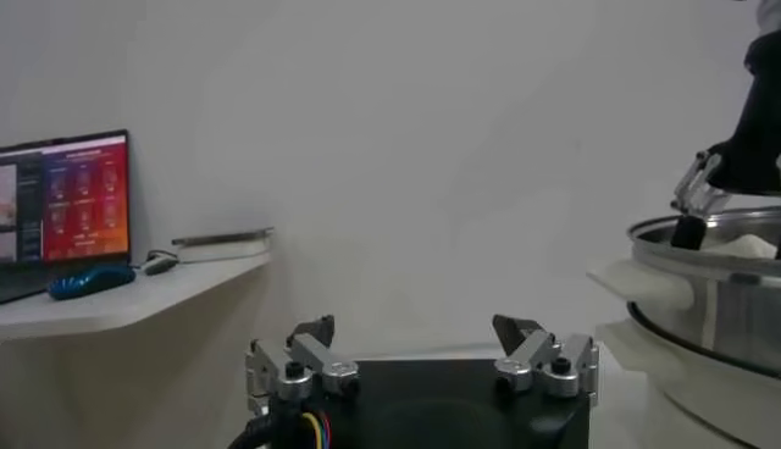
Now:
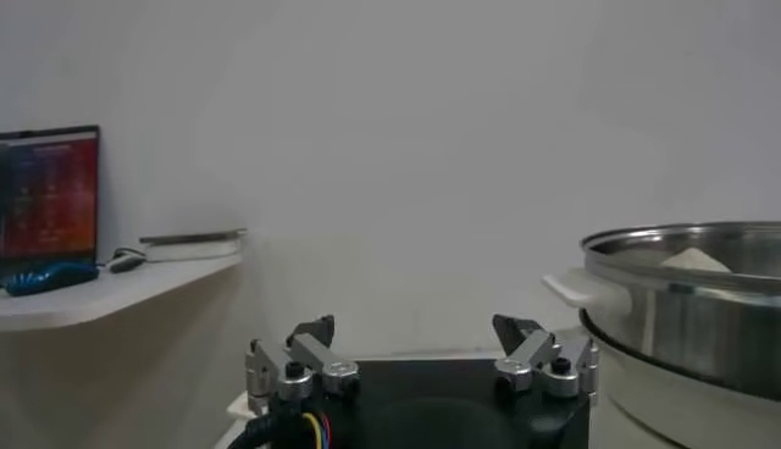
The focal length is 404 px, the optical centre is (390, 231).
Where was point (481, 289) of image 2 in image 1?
[513, 282]
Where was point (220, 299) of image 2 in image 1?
[250, 298]
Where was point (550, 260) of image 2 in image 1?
[585, 250]
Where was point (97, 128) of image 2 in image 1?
[125, 133]
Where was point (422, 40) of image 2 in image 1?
[446, 29]
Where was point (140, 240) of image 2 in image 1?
[172, 242]
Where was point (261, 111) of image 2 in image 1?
[285, 109]
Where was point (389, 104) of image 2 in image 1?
[414, 96]
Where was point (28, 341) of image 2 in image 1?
[70, 342]
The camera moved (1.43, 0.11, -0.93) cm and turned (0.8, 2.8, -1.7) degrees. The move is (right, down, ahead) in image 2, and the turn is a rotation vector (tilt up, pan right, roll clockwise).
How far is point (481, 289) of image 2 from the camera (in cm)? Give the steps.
Same point in image 1: (513, 282)
Lens distortion: small
Without the rotation = (513, 282) rotated by (-0.8, -2.8, 1.7) degrees = (490, 290)
Disparity in x = 490 − 481 = 9 px, too small to triangulate
Depth by eye ≈ 69.1 cm
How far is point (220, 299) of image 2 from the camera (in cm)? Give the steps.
Same point in image 1: (250, 298)
Lens distortion: small
Without the rotation = (250, 298) rotated by (-0.8, -2.8, 1.7) degrees = (225, 301)
Disparity in x = 225 − 220 = 5 px, too small to triangulate
Depth by eye ≈ 71.5 cm
